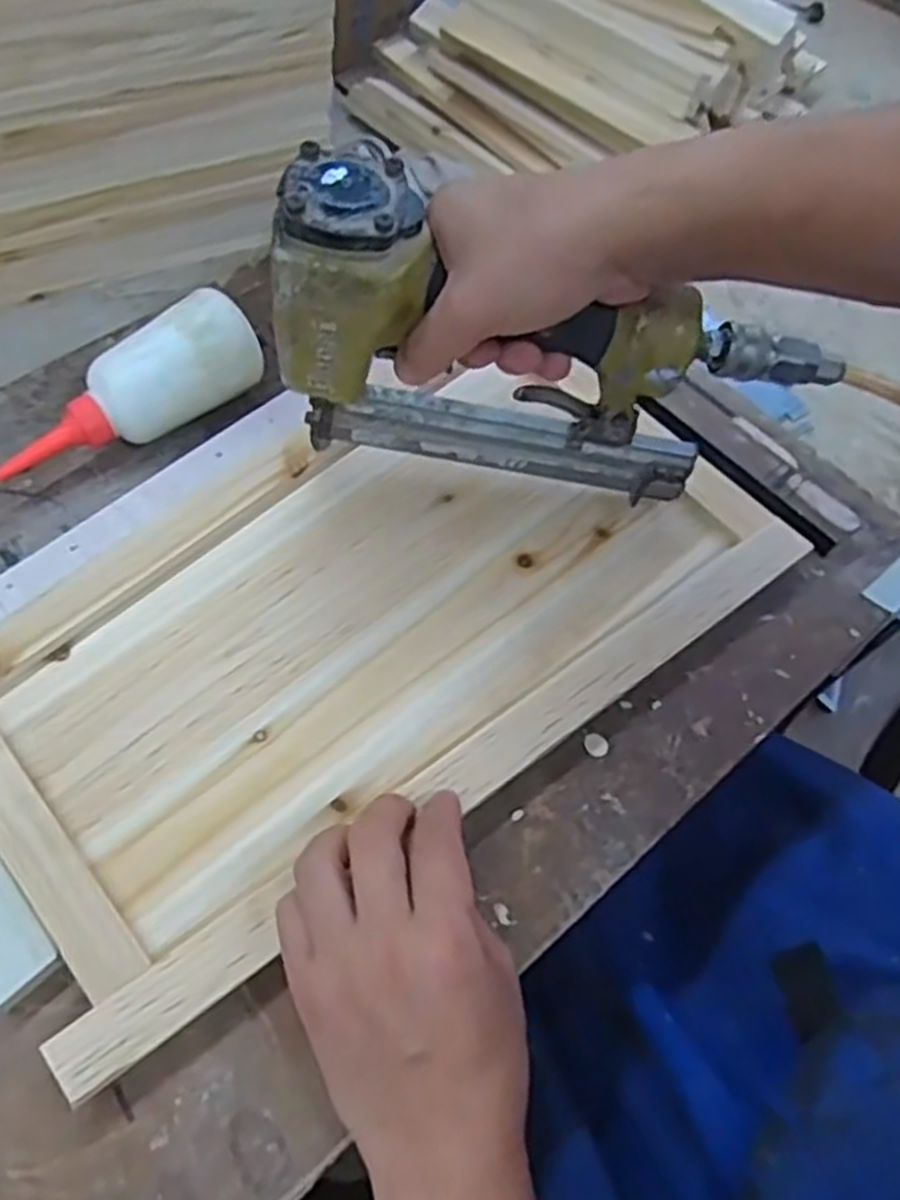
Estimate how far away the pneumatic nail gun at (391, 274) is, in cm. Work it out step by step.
Opposite edges: (307, 141), (825, 382)
Real span ≈ 27.5 cm
Span in pixels = √((825 - 307)² + (382 - 141)²) = 571 px
Focal length ≈ 860 px
Distance = focal length × real span / span in pixels = 860 × 27.5 / 571 = 41.4 cm
